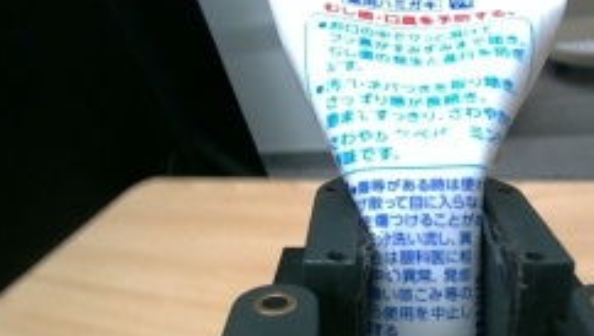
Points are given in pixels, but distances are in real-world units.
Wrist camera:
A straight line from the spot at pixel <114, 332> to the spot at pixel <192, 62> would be 121cm long.
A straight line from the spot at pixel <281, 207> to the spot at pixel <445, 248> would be 33cm long.
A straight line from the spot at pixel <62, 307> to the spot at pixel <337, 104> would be 36cm long.
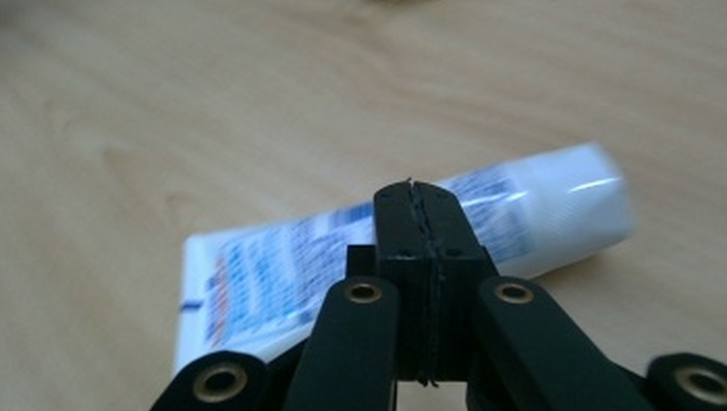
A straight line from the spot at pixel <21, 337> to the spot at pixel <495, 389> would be 19cm long.
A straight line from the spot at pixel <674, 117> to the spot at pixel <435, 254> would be 17cm long.
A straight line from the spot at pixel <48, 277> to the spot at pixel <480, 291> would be 20cm long.
